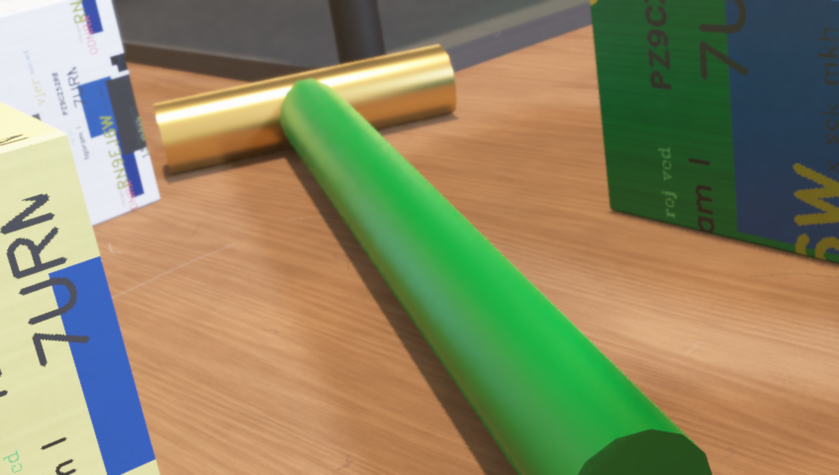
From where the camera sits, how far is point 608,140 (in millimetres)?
312

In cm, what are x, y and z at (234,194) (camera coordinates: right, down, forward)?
(-6.3, -1.5, 38.9)

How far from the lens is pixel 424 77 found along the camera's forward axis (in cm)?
42.7

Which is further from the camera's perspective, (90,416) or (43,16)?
(43,16)

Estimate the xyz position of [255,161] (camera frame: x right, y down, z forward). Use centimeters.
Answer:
(-6.1, -2.8, 42.3)

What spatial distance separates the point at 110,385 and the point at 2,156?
0.139 ft

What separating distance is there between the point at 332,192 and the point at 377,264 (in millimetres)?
53

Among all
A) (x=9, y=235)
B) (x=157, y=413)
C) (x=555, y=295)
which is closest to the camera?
(x=9, y=235)

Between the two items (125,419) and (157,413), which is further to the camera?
(157,413)

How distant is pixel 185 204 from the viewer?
38.8 cm

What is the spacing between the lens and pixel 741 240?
0.29 metres

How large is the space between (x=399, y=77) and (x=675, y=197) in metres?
0.15

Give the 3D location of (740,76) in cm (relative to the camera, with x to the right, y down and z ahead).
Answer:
(7.6, -3.8, 27.0)

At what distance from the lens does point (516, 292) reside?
21.9 centimetres

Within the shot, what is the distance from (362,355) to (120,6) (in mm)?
603

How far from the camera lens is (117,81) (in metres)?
0.38

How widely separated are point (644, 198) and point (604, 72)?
36mm

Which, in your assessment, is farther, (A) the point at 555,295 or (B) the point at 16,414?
(A) the point at 555,295

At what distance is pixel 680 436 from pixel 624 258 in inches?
4.86

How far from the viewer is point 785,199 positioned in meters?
0.27

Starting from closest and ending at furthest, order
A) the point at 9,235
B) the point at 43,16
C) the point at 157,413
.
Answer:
1. the point at 9,235
2. the point at 157,413
3. the point at 43,16

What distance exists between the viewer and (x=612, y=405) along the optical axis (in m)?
0.17

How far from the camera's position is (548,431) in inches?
6.98
